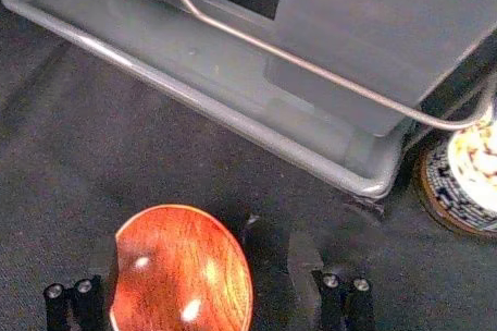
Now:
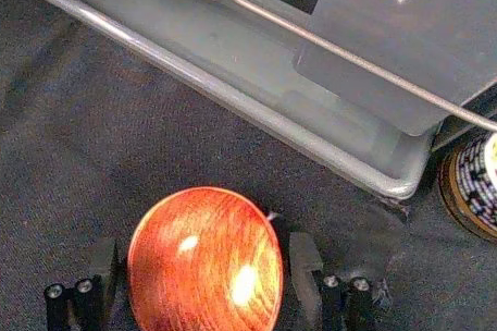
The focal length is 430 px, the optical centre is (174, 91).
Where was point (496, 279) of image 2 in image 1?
[471, 272]
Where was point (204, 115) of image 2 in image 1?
[188, 126]
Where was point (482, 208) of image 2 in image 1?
[450, 203]
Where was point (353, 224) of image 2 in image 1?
[332, 224]
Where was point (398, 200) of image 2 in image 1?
[373, 200]
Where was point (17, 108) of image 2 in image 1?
[12, 125]
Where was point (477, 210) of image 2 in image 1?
[447, 206]
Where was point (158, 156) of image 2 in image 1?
[144, 166]
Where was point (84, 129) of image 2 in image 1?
[74, 143]
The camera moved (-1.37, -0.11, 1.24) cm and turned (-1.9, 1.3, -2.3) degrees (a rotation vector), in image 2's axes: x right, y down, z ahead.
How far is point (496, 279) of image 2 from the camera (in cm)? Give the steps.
In image 1: (471, 272)
Lens distortion: small
With the camera's turn undone = (471, 272) rotated by (1.9, -1.3, 2.3) degrees = (446, 264)
Disparity in x = 446 - 496 = -50 px
Pixels from centre = 446 - 174 = 272 px
Depth = (focal length * move right - pixels from centre * move ahead) / disparity = (430 * (-1.37) - 272 * 1.24) / (-50) = (-589.1 - 337.28) / (-50) = -926.38 / (-50) = 18.5 cm
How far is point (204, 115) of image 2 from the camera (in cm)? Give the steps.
In image 1: (188, 126)
Lens distortion: small
With the camera's turn undone = (188, 126) rotated by (1.9, -1.3, 2.3) degrees = (177, 112)
Disparity in x = 177 - 204 = -27 px
Pixels from centre = 177 - 174 = 3 px
Depth = (focal length * move right - pixels from centre * move ahead) / disparity = (430 * (-1.37) - 3 * 1.24) / (-27) = (-589.1 - 3.72) / (-27) = -592.82 / (-27) = 22.0 cm
